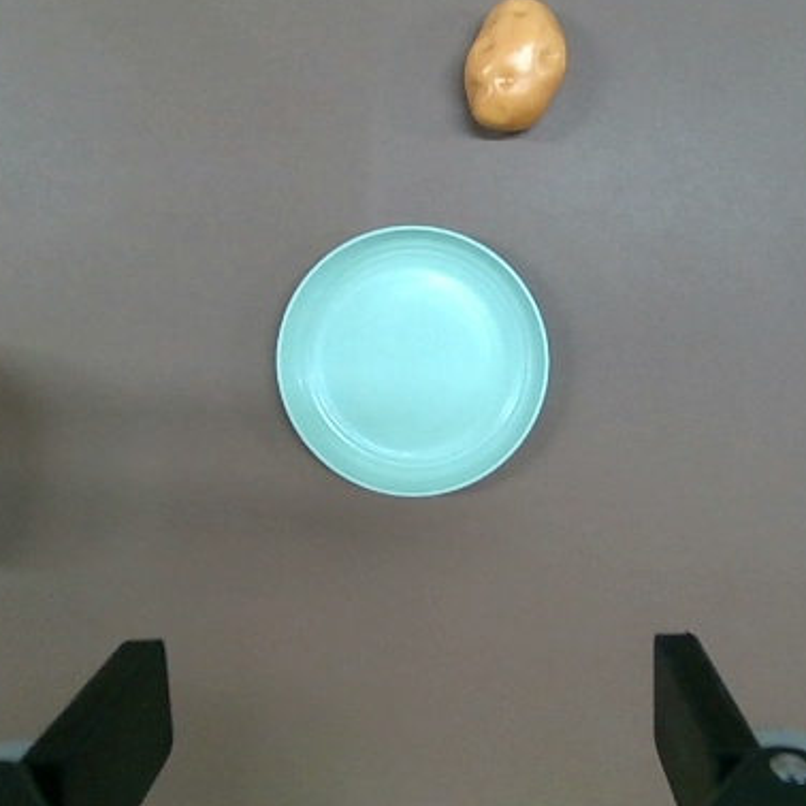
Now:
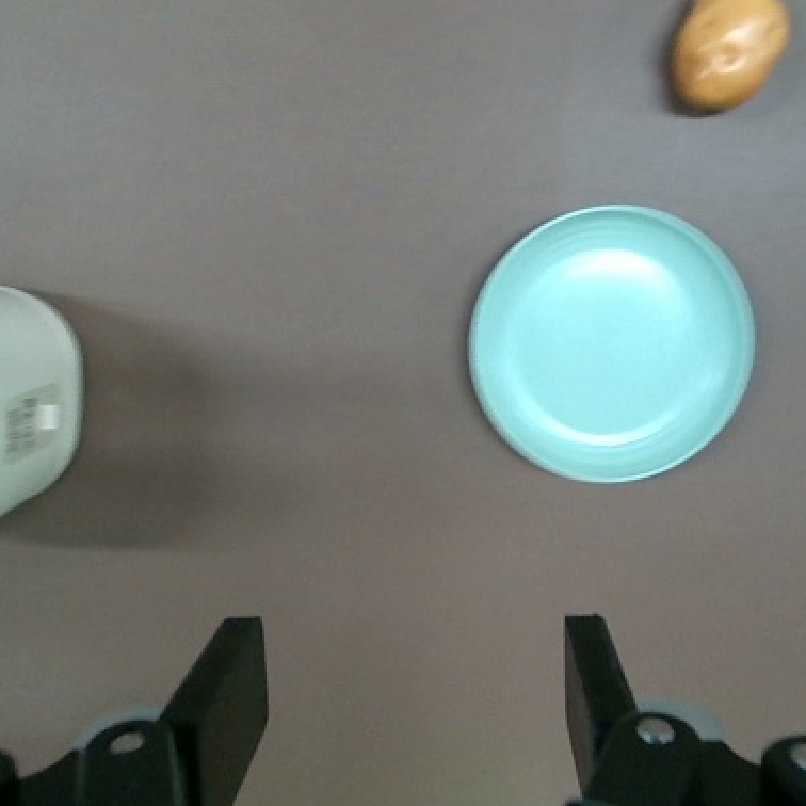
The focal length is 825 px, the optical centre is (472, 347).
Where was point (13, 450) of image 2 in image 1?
out of view
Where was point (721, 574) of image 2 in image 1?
[537, 587]
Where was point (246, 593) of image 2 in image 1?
[76, 610]
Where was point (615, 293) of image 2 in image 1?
[418, 310]
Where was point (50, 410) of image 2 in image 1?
out of view
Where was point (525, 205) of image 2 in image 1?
[331, 227]
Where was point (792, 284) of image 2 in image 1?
[594, 300]
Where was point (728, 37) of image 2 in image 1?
[505, 61]
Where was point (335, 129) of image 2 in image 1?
[147, 155]
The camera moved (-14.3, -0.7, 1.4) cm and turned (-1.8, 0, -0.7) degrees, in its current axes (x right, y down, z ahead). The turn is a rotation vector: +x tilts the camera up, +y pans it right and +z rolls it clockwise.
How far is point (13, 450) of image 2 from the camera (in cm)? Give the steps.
Same point in image 1: out of view, so can't triangulate
Depth by eye ~ 50.6 cm
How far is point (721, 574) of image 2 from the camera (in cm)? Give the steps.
Same point in image 1: (537, 587)
Lens distortion: small
Without the rotation = (537, 587) rotated by (1.8, 0, 0.7) degrees = (534, 560)
Disparity in x = 534 - 721 = -187 px
Pixels from centre = 534 - 472 = 62 px
Depth = (focal length * move right - pixels from centre * move ahead) / disparity = (825 * (-14.3) - 62 * 1.4) / (-187) = (-11797.5 - 86.8) / (-187) = -11884.3 / (-187) = 63.6 cm
